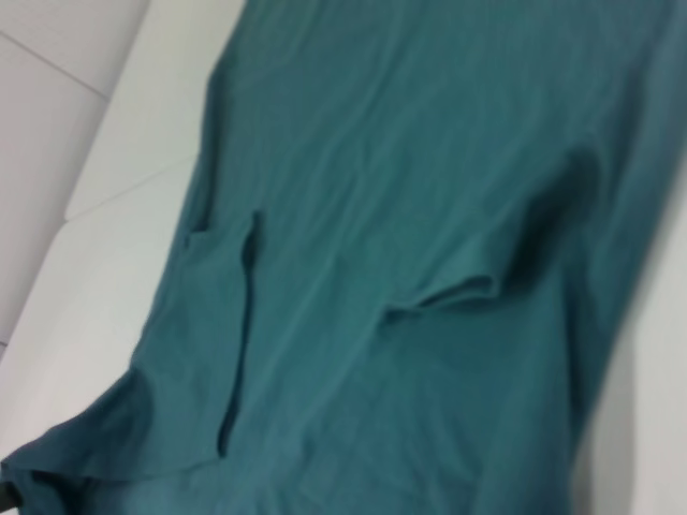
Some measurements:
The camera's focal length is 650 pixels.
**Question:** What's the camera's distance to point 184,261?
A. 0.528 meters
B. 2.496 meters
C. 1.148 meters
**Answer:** A

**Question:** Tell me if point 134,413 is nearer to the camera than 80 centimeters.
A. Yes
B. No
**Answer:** A

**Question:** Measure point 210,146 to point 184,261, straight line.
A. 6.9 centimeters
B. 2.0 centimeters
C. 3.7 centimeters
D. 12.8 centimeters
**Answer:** D

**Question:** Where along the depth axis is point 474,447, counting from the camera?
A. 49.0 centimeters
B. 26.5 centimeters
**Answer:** B

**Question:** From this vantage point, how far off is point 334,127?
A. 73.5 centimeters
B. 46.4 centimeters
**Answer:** B

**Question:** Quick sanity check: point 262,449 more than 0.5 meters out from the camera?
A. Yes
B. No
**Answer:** B

